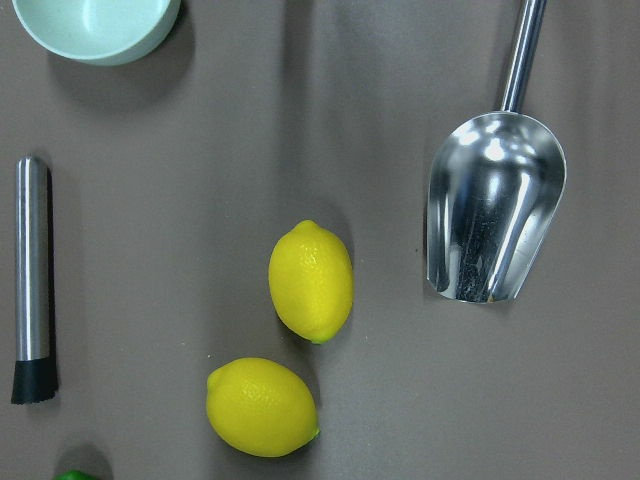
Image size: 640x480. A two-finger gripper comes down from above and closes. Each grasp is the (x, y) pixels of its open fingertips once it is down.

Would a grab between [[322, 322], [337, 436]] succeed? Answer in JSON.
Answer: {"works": false, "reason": "misses"}

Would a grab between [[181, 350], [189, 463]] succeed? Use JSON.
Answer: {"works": false, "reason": "misses"}

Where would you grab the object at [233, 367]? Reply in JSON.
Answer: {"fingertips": [[254, 348], [284, 457]]}

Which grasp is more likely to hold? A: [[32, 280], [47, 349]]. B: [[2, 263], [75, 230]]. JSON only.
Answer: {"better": "B", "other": "too_narrow"}

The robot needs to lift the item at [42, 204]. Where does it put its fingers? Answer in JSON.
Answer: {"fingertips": [[6, 293], [70, 280]]}

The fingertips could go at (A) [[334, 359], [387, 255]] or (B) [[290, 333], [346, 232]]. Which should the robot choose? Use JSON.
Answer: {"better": "B", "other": "slips"}

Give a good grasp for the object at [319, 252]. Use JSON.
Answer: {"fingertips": [[267, 249], [359, 312]]}

